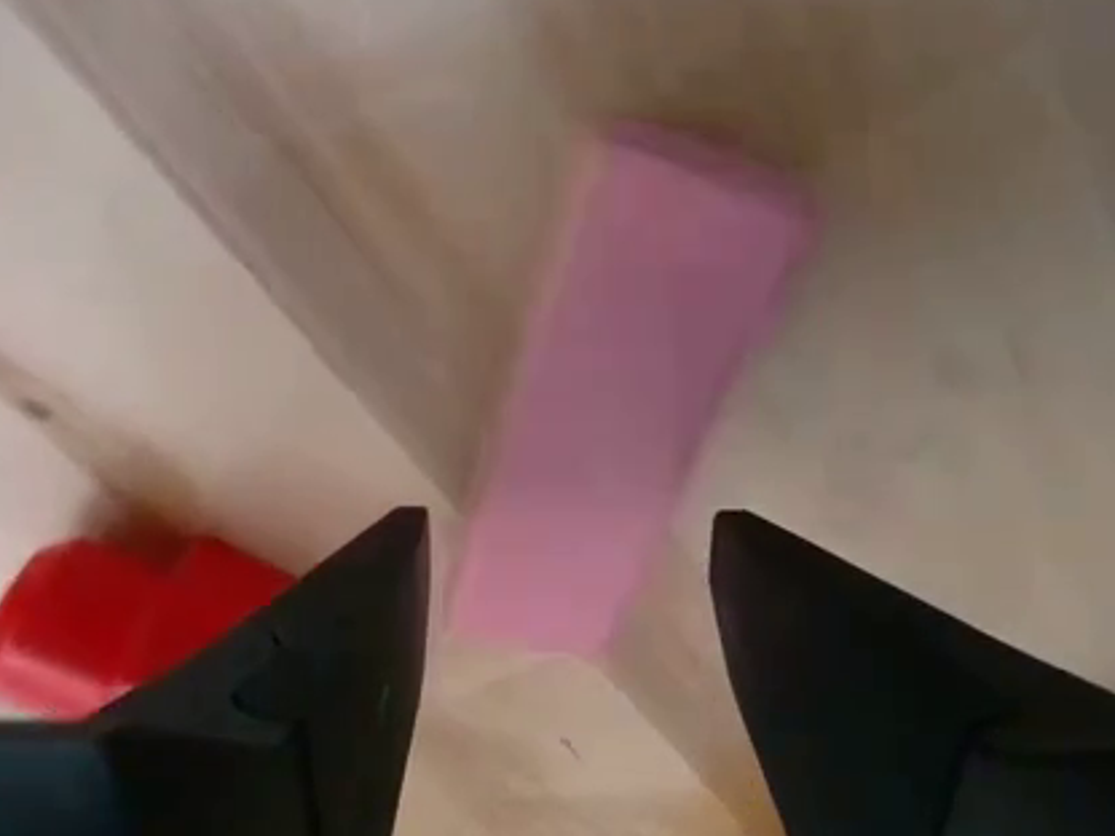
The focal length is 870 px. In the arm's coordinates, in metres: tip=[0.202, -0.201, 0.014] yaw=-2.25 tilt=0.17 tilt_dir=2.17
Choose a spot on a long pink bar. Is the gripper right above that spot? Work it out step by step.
Long pink bar: at (625, 389)
Spot straight below the gripper: (570, 496)
Offset right in the picture ≈ 0.006 m
Offset up in the picture ≈ 0.018 m
Picture right, in the arm's axes = (cos(yaw), sin(yaw)) = (cos(-2.25), sin(-2.25)) = (-0.628, -0.778)
Picture up, in the arm's axes = (-sin(yaw), cos(yaw)) = (0.778, -0.628)
Move = offset right × picture right + offset up × picture up = 0.006 × (-0.628, -0.778) + 0.018 × (0.778, -0.628) = (0.010, -0.016) m
Target = tip + move = (0.202, -0.201) + (0.010, -0.016) = (0.212, -0.217) m
Distance to move = √(0.010² + (-0.016)²) = 0.019 m
Lined up (within 0.02 m)? 0.019 < 0.02, so yes
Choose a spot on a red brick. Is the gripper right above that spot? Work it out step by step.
Red brick: at (124, 622)
Spot straight below the gripper: (570, 496)
Offset right in the picture ≈ -0.066 m
Offset up in the picture ≈ -0.021 m
Picture right, in the arm's axes = (cos(yaw), sin(yaw)) = (cos(-2.25), sin(-2.25)) = (-0.628, -0.778)
Picture up, in the arm's axes = (-sin(yaw), cos(yaw)) = (0.778, -0.628)
Move = offset right × picture right + offset up × picture up = -0.066 × (-0.628, -0.778) + (-0.021) × (0.778, -0.628) = (0.025, 0.065) m
Target = tip + move = (0.202, -0.201) + (0.025, 0.065) = (0.227, -0.136) m
Distance to move = √(0.025² + 0.065²) = 0.070 m
Lined up (within 0.02 m)? 0.070 ≥ 0.02, so no
